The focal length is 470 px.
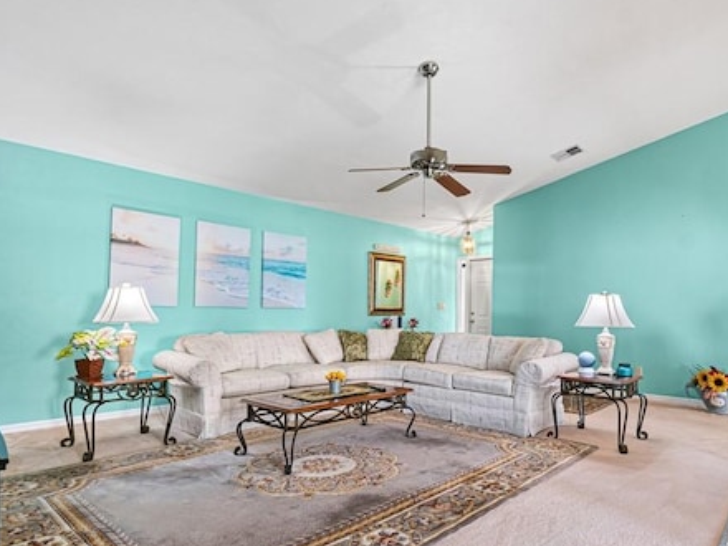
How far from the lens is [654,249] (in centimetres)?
569

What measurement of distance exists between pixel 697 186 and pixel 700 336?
6.00ft

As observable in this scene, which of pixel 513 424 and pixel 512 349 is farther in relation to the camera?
pixel 512 349

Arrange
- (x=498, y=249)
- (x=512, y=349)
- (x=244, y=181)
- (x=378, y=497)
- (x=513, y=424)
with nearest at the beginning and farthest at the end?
(x=378, y=497) < (x=513, y=424) < (x=512, y=349) < (x=244, y=181) < (x=498, y=249)

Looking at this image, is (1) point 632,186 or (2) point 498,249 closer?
(1) point 632,186

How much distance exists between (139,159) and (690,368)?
21.4ft

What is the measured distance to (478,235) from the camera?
921 centimetres

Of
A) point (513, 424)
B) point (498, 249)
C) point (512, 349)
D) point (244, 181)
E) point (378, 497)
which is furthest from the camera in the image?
point (498, 249)

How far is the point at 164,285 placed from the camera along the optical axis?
5302 millimetres

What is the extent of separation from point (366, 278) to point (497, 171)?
4.08m

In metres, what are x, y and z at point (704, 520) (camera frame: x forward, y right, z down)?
(2.22, 1.79, 1.30)

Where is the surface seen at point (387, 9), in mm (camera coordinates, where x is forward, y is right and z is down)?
(3130, 173, -1675)

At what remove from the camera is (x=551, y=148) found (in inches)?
217

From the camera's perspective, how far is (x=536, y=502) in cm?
254

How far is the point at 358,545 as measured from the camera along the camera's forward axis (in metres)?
2.15

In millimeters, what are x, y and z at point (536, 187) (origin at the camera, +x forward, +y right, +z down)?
(6908, 2608, -1265)

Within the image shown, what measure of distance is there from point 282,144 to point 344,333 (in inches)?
90.8

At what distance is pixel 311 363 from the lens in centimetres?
550

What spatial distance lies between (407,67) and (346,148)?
1440mm

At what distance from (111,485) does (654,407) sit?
17.4 feet

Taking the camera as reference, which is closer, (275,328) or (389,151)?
(389,151)

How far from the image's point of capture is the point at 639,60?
3.97m

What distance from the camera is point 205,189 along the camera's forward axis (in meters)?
5.72
